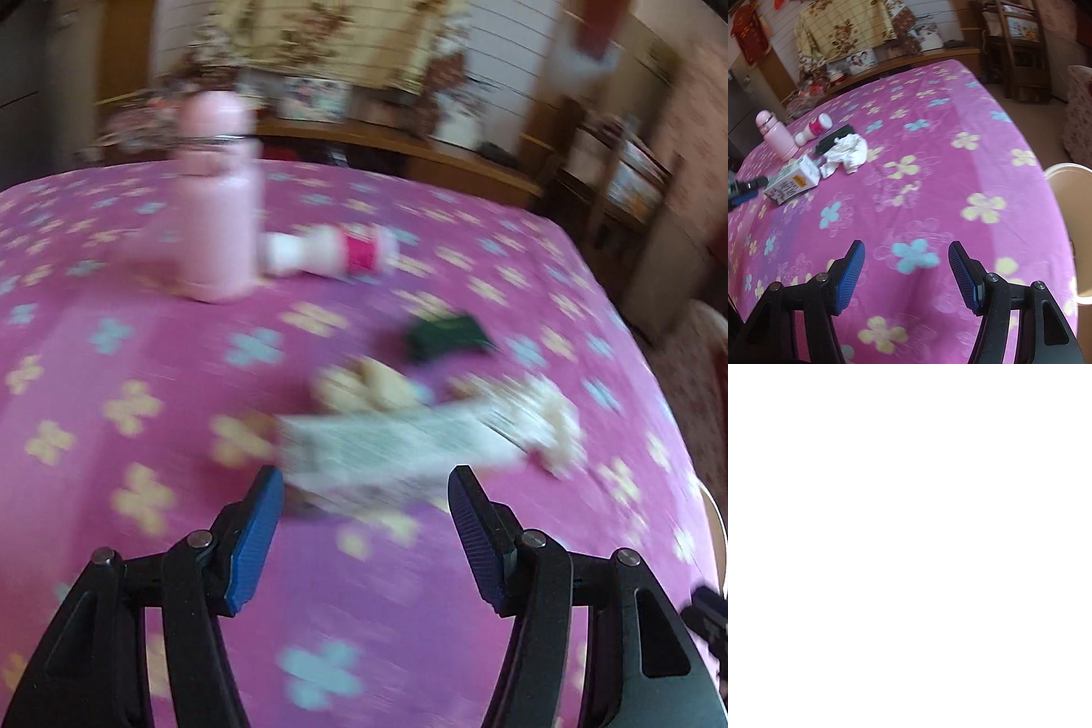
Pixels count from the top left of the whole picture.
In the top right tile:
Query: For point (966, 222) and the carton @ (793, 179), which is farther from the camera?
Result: That's the carton @ (793, 179).
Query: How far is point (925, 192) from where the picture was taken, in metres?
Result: Roughly 0.188m.
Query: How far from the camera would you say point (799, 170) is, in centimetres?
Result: Estimated at 22.8cm.
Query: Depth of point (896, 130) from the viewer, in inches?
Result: About 11.4in from the camera.
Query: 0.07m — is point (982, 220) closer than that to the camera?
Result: No.
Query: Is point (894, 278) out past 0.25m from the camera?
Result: No.
